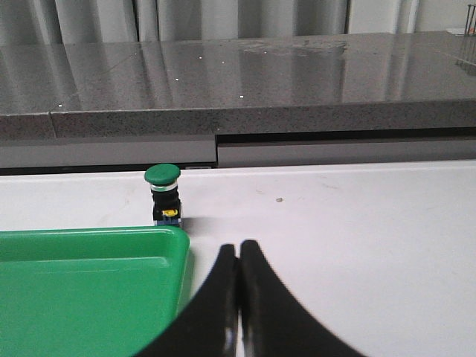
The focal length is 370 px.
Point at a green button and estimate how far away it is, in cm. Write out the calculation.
Pixel: (162, 174)
Endpoints: (144, 174), (179, 174)
Size in the image = 179 − 144 = 35 px
Actual size ≈ 3.7 cm
Distance from the camera = focal length × actual size / size in the image = 370 × 3.7 / 35 = 39.1 cm
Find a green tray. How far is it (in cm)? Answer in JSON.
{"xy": [94, 291], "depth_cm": 34.9}
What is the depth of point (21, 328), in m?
0.314
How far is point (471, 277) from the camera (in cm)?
34.9
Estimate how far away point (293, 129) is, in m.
0.519
